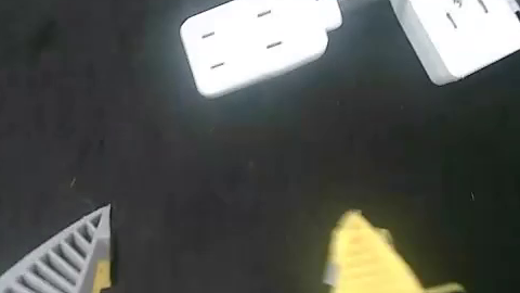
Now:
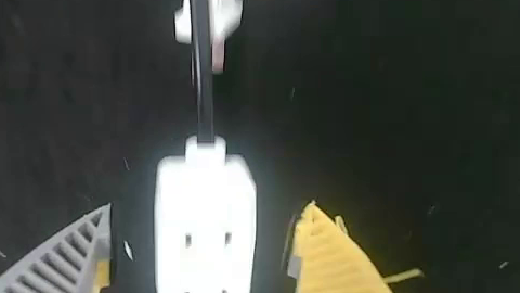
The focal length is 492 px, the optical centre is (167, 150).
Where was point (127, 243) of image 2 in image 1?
out of view
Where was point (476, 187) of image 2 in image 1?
out of view
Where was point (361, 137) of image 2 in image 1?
out of view
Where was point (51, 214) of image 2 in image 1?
out of view
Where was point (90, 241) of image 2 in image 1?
on the gripper
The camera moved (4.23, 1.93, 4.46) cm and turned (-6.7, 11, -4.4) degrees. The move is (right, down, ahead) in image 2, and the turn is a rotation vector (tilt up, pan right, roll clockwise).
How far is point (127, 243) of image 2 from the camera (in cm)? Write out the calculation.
Match in image 1: out of view, so can't triangulate
Estimated depth ≈ 17.3 cm
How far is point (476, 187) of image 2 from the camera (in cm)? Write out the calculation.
Match in image 1: out of view, so can't triangulate
Estimated depth ≈ 18.2 cm
